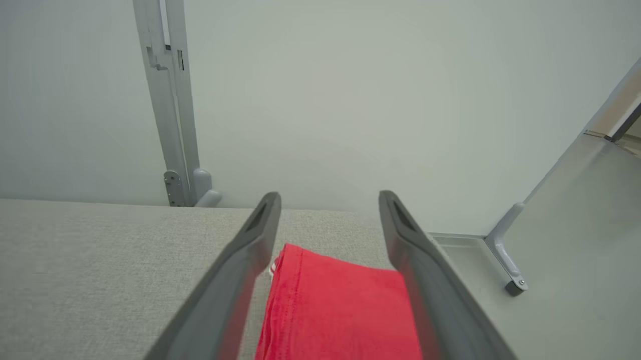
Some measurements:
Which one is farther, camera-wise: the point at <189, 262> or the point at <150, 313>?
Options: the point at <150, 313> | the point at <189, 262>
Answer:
the point at <189, 262>
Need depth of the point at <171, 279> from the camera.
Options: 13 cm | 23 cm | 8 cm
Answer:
23 cm
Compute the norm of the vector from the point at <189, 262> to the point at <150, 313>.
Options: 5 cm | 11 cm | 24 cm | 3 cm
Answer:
5 cm
